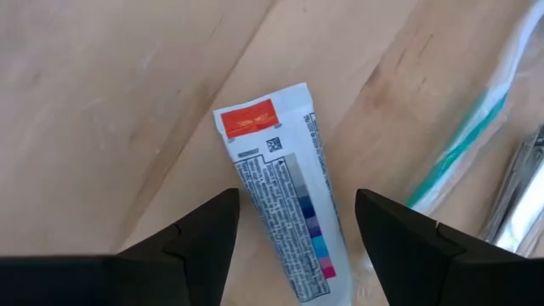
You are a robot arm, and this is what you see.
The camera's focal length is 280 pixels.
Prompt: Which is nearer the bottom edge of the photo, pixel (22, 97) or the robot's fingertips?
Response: the robot's fingertips

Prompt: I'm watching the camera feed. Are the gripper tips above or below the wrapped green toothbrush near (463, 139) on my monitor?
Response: below

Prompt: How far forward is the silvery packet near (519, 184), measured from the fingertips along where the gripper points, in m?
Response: roughly 0.007 metres

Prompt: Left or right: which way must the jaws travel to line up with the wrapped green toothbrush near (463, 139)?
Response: right

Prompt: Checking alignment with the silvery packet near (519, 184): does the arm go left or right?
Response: right

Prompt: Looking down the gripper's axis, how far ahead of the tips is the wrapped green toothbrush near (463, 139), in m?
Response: roughly 0.006 metres

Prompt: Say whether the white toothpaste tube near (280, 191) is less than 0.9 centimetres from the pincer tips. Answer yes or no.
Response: no

